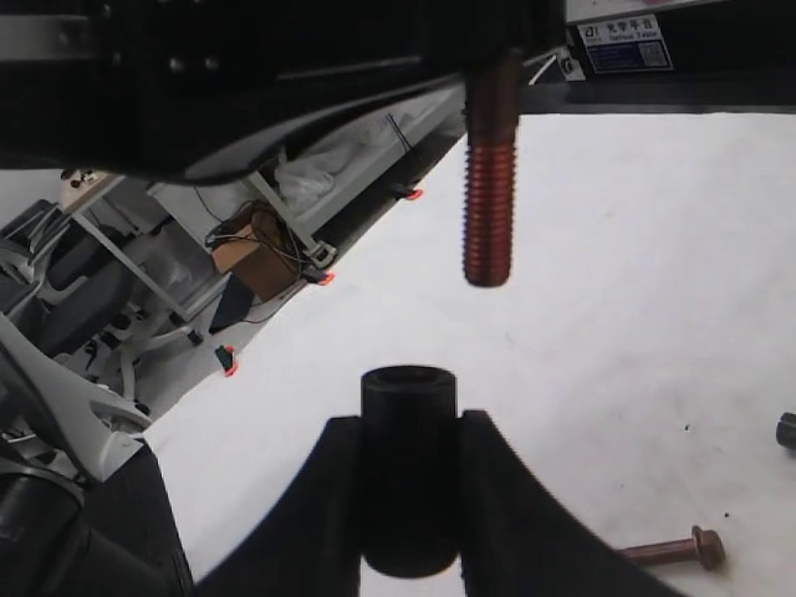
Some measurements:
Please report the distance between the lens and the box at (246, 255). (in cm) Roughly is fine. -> 240 centimeters
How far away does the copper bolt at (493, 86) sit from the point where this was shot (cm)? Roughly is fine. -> 11 centimeters
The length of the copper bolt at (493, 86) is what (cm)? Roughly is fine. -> 4 centimeters
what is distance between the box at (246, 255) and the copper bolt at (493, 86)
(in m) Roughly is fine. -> 2.38 meters
